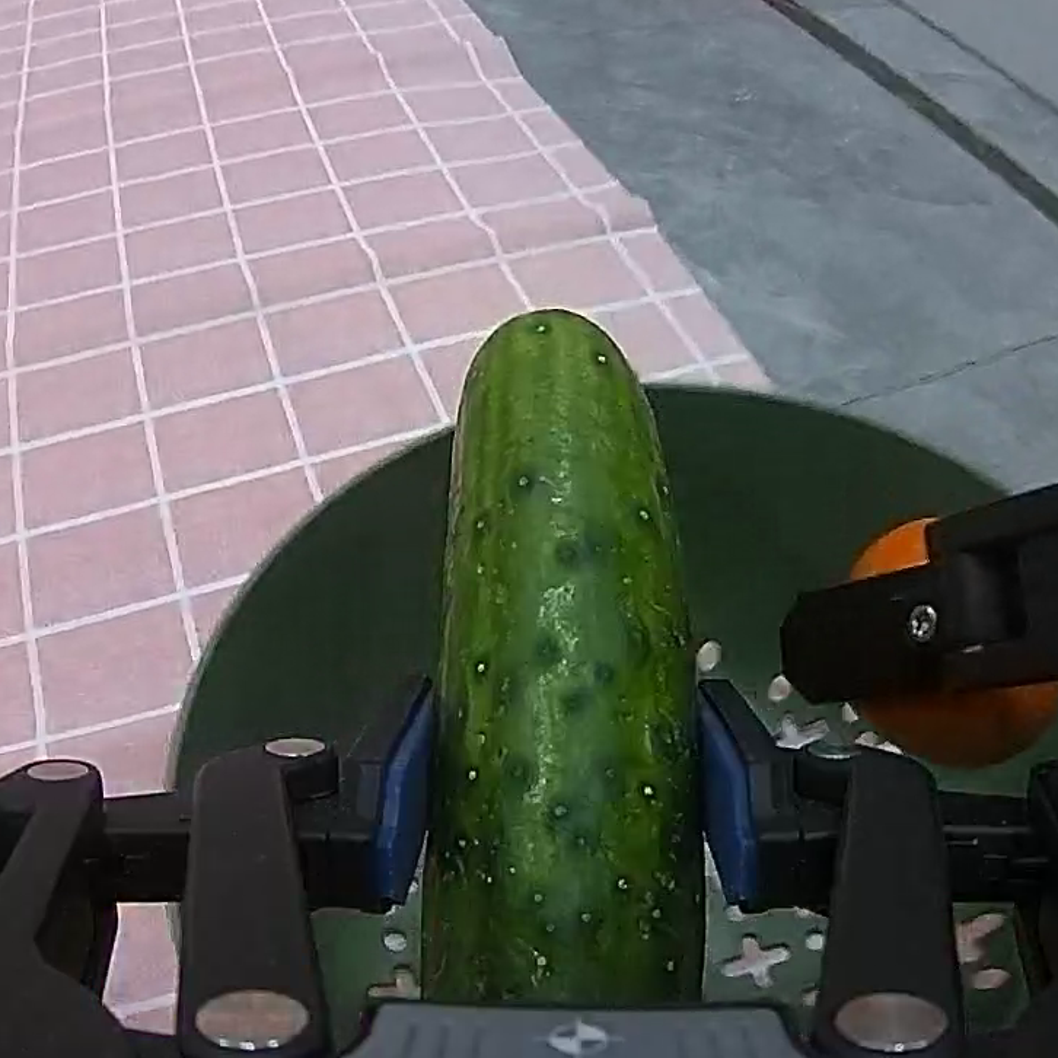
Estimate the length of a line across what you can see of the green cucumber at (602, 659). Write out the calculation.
Physical span ≈ 3.2 cm
Endpoints: (437, 659), (694, 659)
Span in pixels = 694 − 437 = 257 px
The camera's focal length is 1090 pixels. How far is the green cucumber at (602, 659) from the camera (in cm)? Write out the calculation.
Distance from the camera = focal length × physical span / span in pixels = 1090 × 3.2 / 257 = 13.6 cm
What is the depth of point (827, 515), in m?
0.250
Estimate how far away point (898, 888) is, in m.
0.077
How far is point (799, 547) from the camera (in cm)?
25.6
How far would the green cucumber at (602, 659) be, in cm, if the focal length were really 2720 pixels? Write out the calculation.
Distance from the camera = focal length × physical span / span in pixels = 2720 × 3.2 / 257 = 33.9 cm
